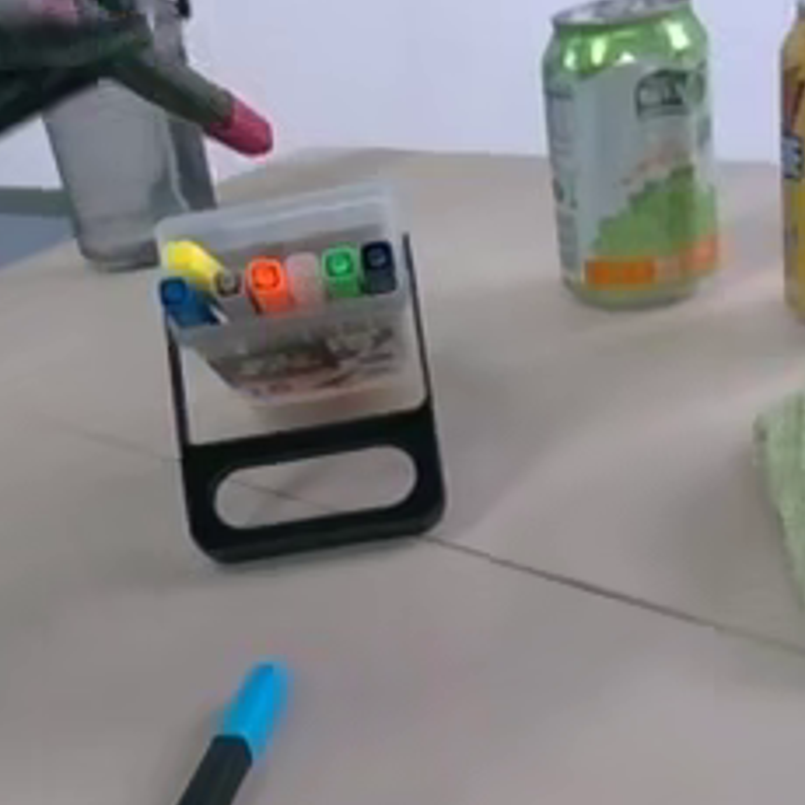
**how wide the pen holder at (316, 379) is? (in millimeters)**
I'd say 78 millimeters.

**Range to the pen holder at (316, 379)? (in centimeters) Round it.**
42 centimeters, roughly.

